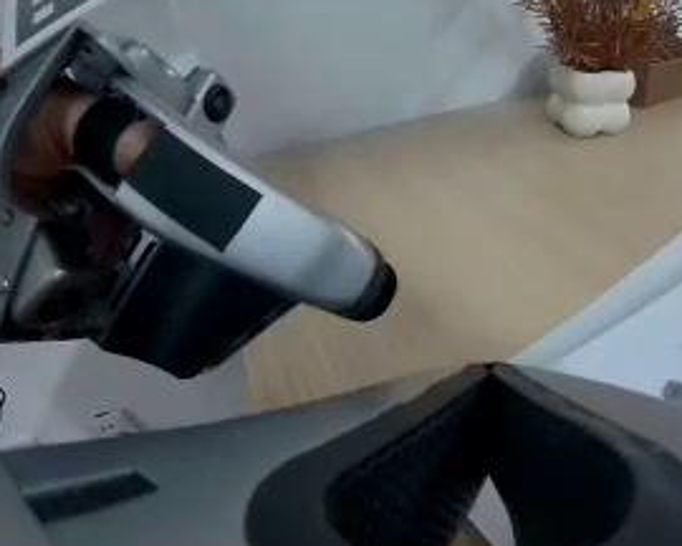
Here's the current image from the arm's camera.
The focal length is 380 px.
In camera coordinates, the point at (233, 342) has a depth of 160 millimetres.
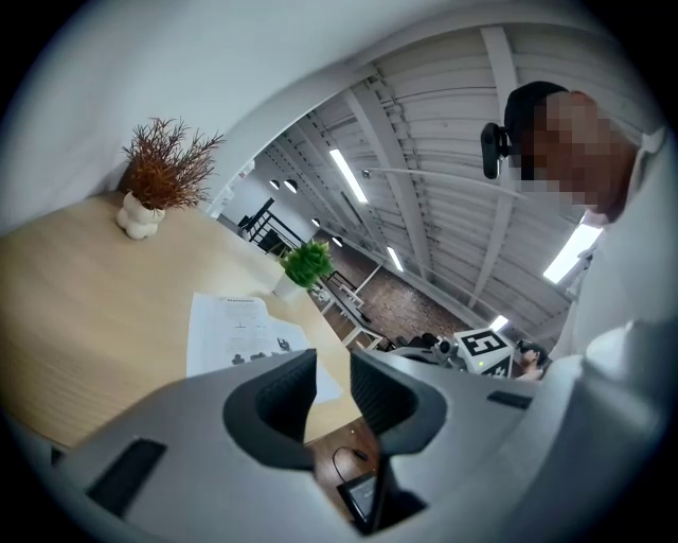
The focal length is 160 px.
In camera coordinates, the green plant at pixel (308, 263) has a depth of 602 millimetres.
